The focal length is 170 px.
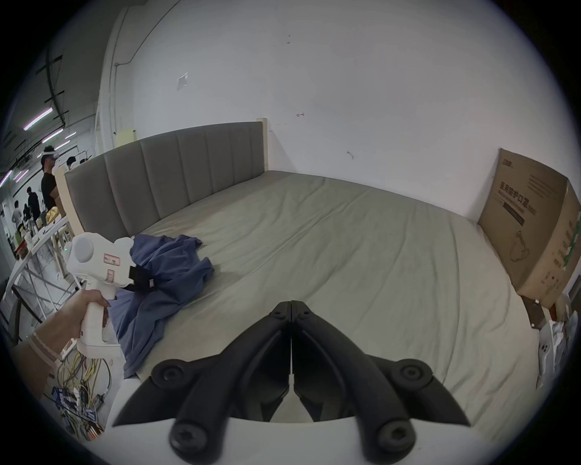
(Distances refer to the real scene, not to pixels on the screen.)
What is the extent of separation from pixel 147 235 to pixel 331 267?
60.2 centimetres

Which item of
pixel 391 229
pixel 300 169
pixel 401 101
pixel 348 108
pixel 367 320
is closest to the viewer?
pixel 367 320

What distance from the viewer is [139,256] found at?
37.5 centimetres

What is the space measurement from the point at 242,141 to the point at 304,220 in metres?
0.668

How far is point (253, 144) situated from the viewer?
0.976 m

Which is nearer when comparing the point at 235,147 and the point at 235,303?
the point at 235,303

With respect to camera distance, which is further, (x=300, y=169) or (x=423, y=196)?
(x=300, y=169)

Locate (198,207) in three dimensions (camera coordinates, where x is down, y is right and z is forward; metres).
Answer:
(-0.113, -0.403, 0.684)

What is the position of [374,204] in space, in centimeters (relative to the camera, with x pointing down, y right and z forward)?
(-12.7, 37.3, 70.1)

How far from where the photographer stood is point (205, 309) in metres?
0.291

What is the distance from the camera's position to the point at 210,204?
70.0cm

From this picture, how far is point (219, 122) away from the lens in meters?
1.194

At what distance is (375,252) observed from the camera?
0.436m

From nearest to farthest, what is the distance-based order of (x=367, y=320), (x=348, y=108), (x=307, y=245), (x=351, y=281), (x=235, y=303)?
(x=367, y=320) < (x=235, y=303) < (x=351, y=281) < (x=307, y=245) < (x=348, y=108)

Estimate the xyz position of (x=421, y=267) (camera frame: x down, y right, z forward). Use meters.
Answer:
(0.095, 0.363, 0.379)

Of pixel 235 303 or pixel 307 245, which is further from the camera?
pixel 307 245

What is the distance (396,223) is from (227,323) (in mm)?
625

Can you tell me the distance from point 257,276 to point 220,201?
1.627ft

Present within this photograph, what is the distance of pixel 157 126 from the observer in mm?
1659

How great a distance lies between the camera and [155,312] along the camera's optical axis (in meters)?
0.245

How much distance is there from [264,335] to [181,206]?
79.9 cm

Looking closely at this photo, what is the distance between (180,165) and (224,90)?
3.089 feet

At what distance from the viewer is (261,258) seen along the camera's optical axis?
42.2 cm
